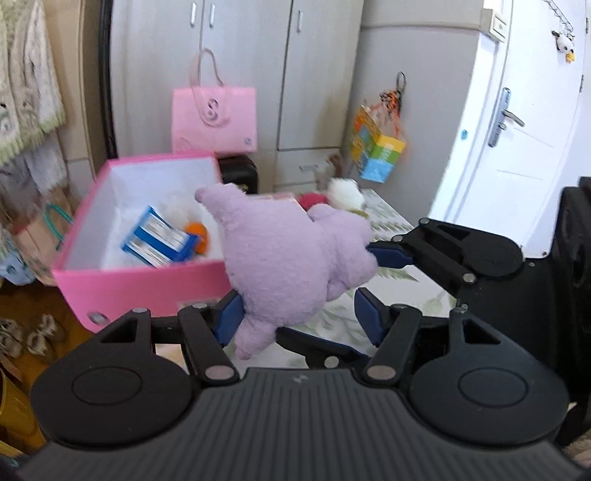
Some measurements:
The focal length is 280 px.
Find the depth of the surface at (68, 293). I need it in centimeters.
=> The depth is 20.4 centimeters.
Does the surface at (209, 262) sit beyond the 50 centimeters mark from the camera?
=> nope
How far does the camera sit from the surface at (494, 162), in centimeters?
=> Estimated at 80.2 centimeters.
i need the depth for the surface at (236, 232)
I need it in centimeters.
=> It's 15.1 centimeters away.
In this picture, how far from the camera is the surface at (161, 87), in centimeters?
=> It's roughly 84.9 centimeters from the lens.
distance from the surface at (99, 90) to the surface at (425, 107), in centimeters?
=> Around 105.0 centimeters.
